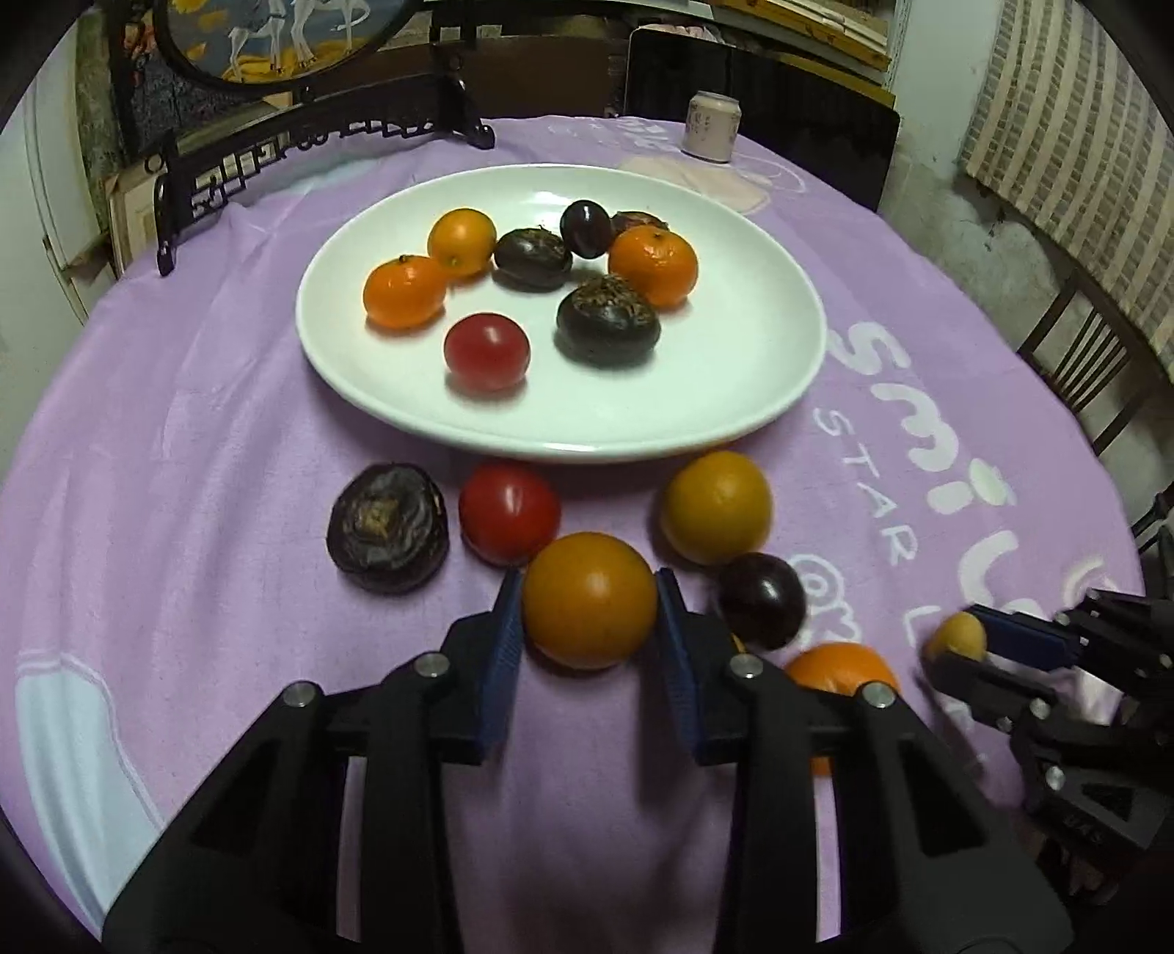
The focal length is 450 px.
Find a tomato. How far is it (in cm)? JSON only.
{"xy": [511, 511], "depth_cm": 12.2}
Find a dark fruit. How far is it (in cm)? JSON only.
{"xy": [389, 521], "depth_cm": 12.2}
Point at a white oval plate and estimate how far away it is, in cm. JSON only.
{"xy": [739, 352], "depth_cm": 20.0}
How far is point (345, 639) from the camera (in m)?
0.115
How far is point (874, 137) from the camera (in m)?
0.949
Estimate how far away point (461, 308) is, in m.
0.201
